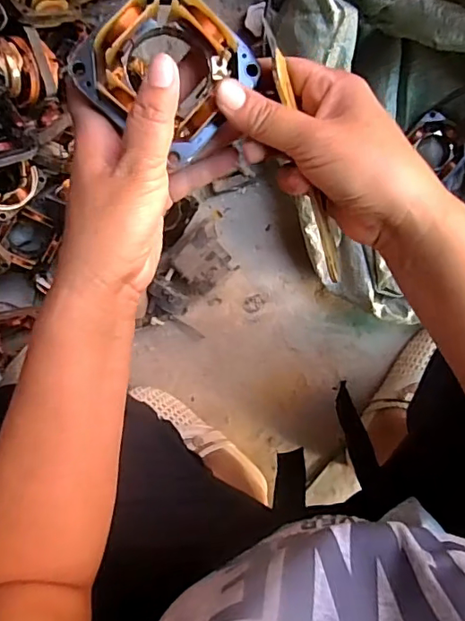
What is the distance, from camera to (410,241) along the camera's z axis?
10.34 inches

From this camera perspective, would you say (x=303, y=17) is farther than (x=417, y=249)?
Yes

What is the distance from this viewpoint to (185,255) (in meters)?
0.655

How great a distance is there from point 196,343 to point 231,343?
0.165ft

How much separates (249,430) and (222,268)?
0.246 m

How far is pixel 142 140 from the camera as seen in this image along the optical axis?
24.9 centimetres

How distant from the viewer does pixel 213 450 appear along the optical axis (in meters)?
0.687

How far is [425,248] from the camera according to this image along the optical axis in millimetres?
262

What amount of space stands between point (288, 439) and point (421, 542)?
19.38 inches

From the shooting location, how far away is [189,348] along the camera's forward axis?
0.730m

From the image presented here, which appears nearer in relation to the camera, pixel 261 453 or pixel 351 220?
pixel 351 220

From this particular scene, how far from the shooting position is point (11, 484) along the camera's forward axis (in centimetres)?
29.0

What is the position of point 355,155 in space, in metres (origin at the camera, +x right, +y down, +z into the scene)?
(0.062, -0.078, 0.247)

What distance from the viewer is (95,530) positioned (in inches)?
12.82

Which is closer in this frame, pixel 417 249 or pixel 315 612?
pixel 315 612

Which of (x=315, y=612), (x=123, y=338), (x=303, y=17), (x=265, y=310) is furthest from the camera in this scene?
(x=265, y=310)

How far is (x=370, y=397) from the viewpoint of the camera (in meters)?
0.735

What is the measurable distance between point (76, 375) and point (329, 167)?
177 millimetres

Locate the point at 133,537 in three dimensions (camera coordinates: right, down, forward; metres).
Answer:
(-0.075, 0.173, 0.400)

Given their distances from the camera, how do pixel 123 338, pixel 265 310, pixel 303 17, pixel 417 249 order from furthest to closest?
pixel 265 310
pixel 303 17
pixel 123 338
pixel 417 249

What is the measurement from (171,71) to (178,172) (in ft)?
0.219

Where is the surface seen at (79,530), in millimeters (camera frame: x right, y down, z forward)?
(-91, 131, 311)
